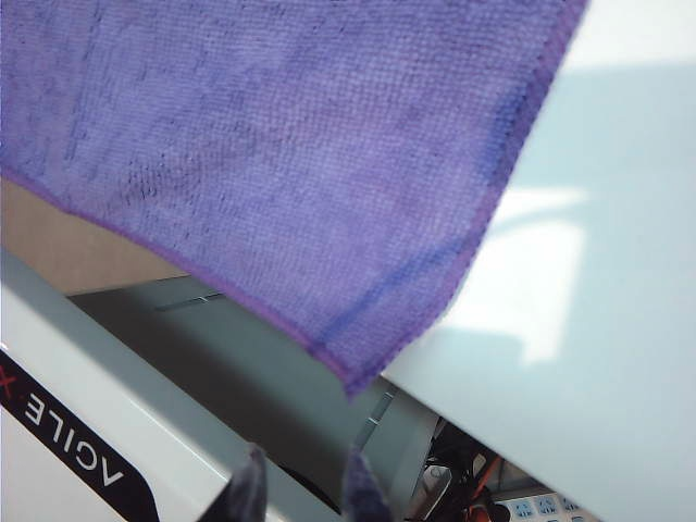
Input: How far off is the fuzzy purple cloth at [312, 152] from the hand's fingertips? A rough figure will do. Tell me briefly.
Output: Right now, the fuzzy purple cloth at [312, 152] is 0.09 m from the gripper tips.
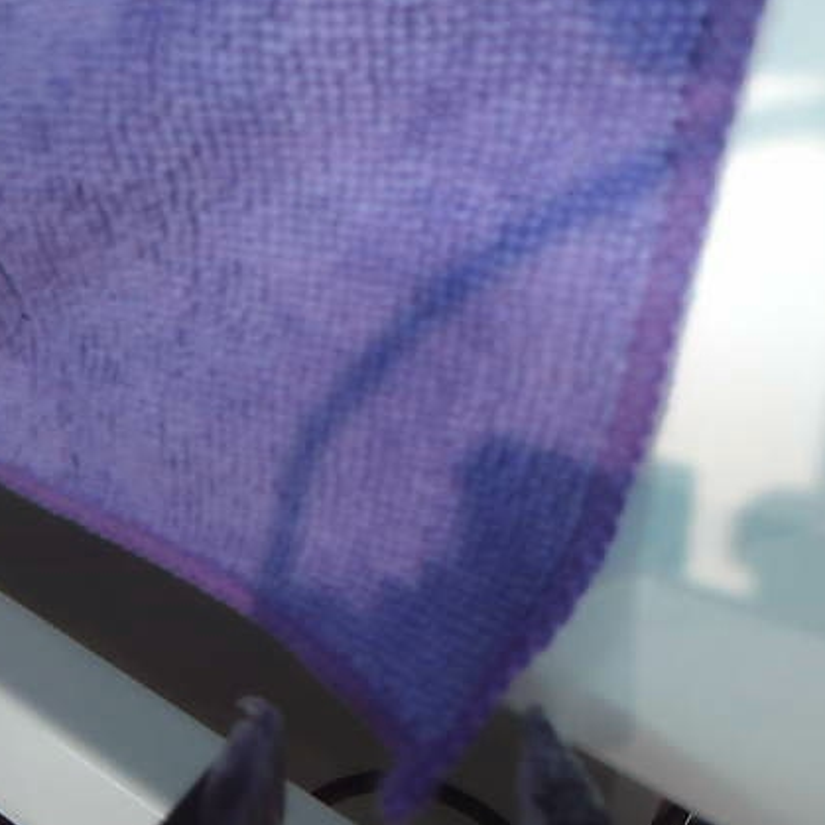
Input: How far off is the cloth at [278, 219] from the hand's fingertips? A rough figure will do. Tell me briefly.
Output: Right now, the cloth at [278, 219] is 0.06 m from the gripper tips.
